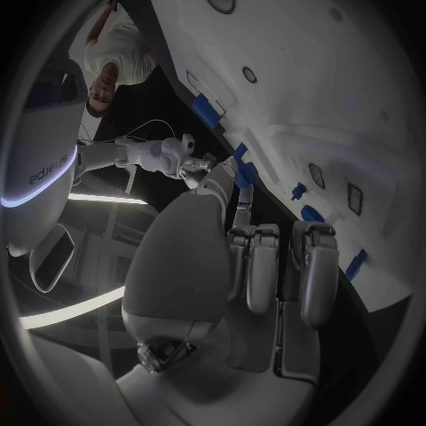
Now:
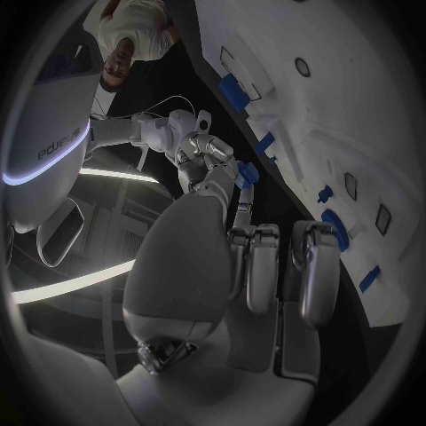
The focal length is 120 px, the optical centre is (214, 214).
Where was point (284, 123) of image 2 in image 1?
[252, 132]
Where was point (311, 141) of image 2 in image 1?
[275, 142]
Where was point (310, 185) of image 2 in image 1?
[286, 185]
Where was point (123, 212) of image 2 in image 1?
[114, 237]
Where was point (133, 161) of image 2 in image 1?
[121, 184]
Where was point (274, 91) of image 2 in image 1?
[237, 103]
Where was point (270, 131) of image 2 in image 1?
[242, 142]
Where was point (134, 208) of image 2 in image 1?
[125, 232]
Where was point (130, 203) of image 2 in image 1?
[120, 227]
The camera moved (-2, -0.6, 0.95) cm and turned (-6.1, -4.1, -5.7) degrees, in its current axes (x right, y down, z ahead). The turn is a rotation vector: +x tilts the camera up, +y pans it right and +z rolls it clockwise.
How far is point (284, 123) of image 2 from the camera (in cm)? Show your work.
In image 1: (252, 132)
Lens distortion: too large to triangulate
Depth ≈ 13.4 cm
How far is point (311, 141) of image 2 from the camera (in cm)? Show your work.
In image 1: (275, 142)
Lens distortion: too large to triangulate
Depth ≈ 8.9 cm
